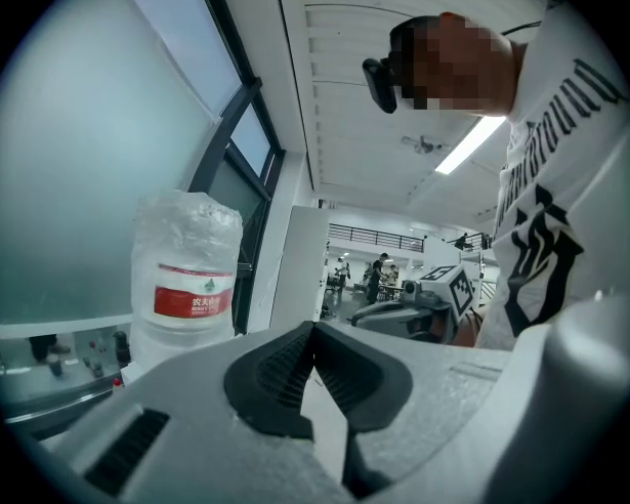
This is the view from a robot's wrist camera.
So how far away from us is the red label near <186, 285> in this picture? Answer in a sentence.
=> The range from the camera to the red label near <186, 285> is 25.0 cm.
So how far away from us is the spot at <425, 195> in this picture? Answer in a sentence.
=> The range from the camera to the spot at <425, 195> is 233.9 cm.
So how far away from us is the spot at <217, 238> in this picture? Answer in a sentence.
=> The range from the camera to the spot at <217, 238> is 30.1 cm.
